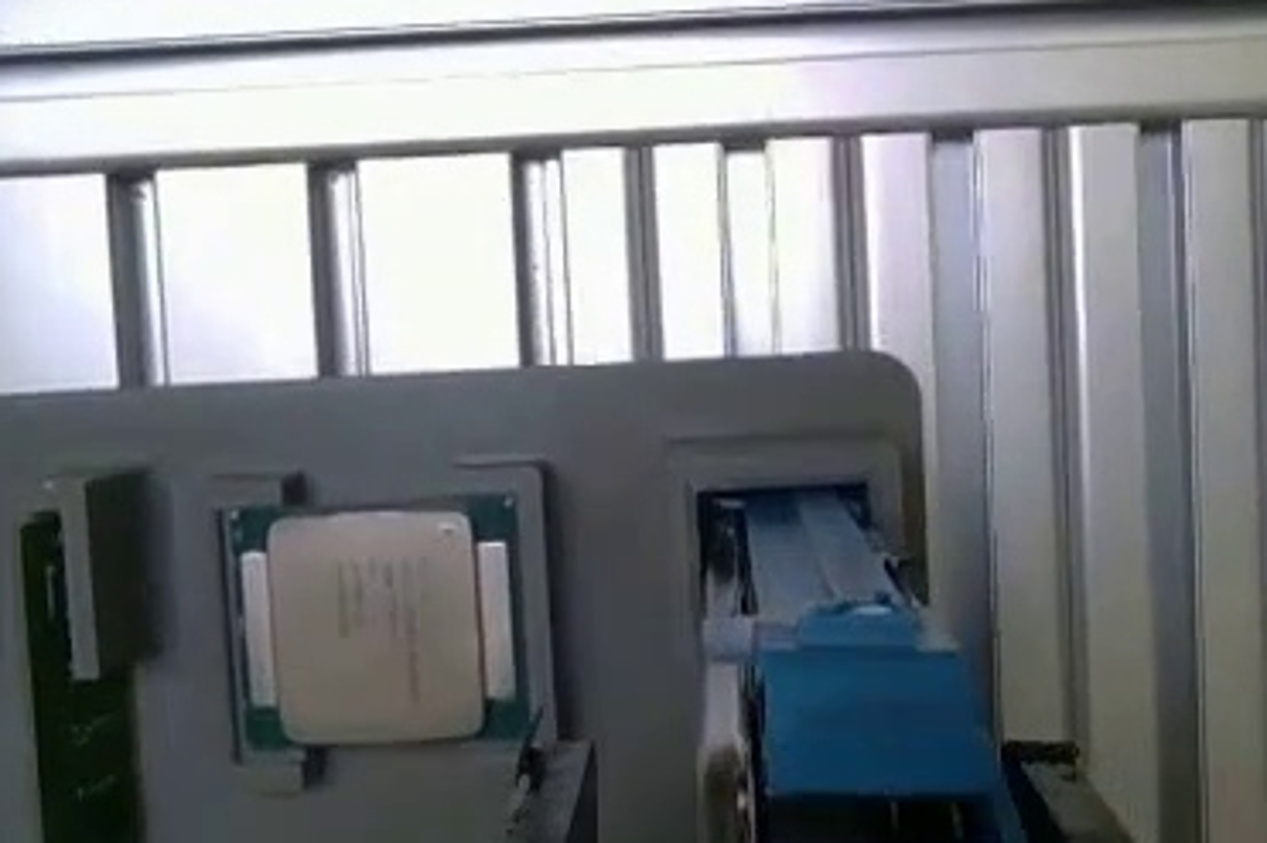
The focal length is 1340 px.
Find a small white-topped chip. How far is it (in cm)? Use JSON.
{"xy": [370, 588], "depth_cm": 24.0}
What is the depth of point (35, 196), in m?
0.259
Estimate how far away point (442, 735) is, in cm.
24.2
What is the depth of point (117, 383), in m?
0.258
